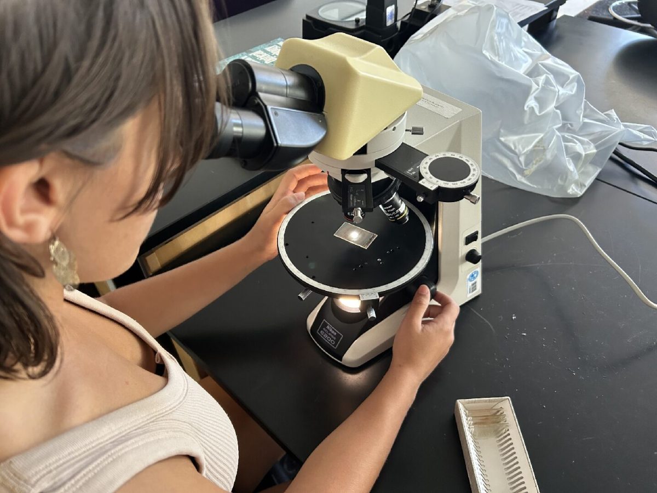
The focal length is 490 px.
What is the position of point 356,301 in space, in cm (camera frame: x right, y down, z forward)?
(4, 8, 76)

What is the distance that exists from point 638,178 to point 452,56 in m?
0.48

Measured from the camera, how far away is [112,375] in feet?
1.96

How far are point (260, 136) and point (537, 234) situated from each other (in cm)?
69

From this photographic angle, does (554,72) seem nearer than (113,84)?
No

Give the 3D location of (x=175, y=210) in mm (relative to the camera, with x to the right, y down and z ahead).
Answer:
(-295, -70, 945)

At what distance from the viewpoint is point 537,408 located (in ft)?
2.34

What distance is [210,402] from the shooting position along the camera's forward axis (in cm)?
68

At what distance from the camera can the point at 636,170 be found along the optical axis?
3.53ft

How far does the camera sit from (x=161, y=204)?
18.6 inches

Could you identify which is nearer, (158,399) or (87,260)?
(87,260)

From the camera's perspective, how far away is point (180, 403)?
2.02 ft

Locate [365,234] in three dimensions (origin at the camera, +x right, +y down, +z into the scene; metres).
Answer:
(0.06, -0.02, 0.76)

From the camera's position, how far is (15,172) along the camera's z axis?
1.14 ft

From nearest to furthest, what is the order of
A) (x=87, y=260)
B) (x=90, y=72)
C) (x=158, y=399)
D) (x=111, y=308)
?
1. (x=90, y=72)
2. (x=87, y=260)
3. (x=158, y=399)
4. (x=111, y=308)

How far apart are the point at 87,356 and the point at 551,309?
713mm

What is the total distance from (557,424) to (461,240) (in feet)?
0.98

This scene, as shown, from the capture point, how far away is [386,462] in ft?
2.21

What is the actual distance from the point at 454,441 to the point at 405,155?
0.40 metres

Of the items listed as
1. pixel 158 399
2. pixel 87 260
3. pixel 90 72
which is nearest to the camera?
pixel 90 72

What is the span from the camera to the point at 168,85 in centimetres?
39

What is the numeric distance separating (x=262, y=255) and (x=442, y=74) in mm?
579

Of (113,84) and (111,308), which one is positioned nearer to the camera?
(113,84)
